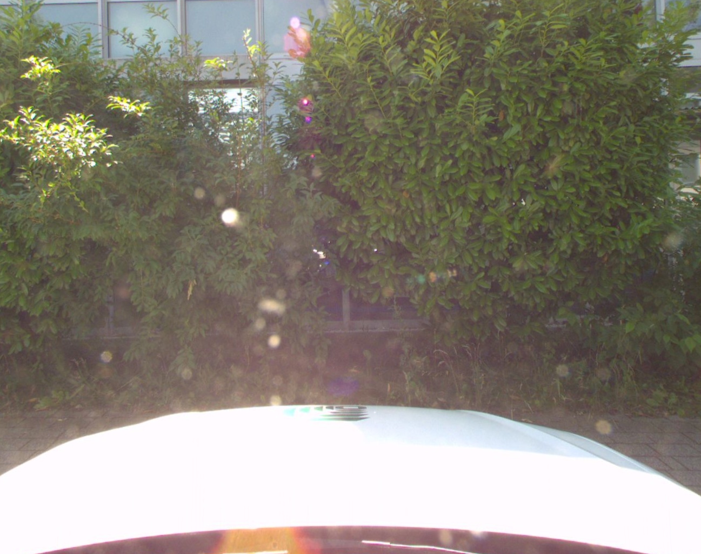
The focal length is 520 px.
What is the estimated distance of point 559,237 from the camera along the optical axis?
388cm

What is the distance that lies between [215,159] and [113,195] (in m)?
0.90

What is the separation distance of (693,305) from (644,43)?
2266 millimetres

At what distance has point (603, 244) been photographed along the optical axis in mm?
3959

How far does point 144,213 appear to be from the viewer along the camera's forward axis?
4215mm

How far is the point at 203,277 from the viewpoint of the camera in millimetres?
3498

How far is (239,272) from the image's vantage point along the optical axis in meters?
3.51

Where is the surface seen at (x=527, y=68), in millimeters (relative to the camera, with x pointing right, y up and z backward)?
(1251, 1457, -3643)

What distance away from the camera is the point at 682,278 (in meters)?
4.66

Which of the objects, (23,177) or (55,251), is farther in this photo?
(55,251)

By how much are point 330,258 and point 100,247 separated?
2.03 m

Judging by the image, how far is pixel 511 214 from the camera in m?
3.86

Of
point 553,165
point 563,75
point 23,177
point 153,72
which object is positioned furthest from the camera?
point 153,72

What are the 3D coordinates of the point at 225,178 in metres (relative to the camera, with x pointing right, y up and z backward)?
(-0.93, 0.72, -3.76)

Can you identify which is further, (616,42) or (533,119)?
(616,42)

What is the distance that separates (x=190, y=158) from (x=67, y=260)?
4.30 ft

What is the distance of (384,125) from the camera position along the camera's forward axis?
365 centimetres

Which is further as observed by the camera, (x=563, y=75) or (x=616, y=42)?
(x=616, y=42)

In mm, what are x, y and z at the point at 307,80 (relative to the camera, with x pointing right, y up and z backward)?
(-387, 1716, -4455)

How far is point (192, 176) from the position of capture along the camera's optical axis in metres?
3.71

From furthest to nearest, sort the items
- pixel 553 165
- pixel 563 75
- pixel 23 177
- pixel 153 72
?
pixel 153 72
pixel 553 165
pixel 563 75
pixel 23 177

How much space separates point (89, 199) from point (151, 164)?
720 mm

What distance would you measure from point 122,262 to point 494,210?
2.92 m
